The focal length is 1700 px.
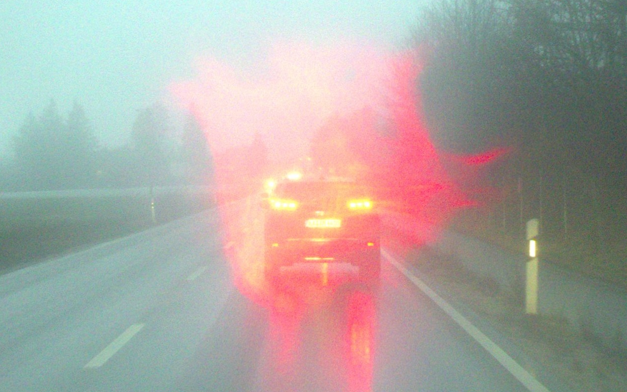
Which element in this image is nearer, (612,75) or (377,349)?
(377,349)

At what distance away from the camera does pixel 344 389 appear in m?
24.3

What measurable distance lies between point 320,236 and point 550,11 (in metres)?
31.1

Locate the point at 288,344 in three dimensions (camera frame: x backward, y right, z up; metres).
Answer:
(-24.47, -0.37, -2.12)

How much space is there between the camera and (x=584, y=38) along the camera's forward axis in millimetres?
52344

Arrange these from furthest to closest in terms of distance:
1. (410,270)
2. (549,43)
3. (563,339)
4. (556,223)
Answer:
(549,43) → (410,270) → (556,223) → (563,339)

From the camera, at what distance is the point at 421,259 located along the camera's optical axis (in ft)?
80.2

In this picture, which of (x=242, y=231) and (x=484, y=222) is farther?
(x=242, y=231)

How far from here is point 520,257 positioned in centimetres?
1909

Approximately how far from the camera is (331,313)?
2446 cm

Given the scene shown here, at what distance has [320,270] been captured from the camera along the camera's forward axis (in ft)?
80.8

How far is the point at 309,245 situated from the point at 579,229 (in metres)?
6.17

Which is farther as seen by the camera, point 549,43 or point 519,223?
point 549,43

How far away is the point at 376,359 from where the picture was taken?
24350mm

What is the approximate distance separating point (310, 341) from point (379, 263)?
149 centimetres

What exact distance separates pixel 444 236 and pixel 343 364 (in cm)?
233

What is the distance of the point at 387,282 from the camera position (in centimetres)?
2449

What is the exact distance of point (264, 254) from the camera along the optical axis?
80.2 feet

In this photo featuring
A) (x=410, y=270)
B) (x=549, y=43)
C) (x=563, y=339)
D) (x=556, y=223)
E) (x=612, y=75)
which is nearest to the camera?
(x=563, y=339)

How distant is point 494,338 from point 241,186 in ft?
29.7

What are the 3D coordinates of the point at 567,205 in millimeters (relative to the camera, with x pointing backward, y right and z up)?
(-19100, 2849, -107)

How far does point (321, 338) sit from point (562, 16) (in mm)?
29721

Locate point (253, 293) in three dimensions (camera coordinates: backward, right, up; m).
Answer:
(-24.43, -0.86, -1.39)
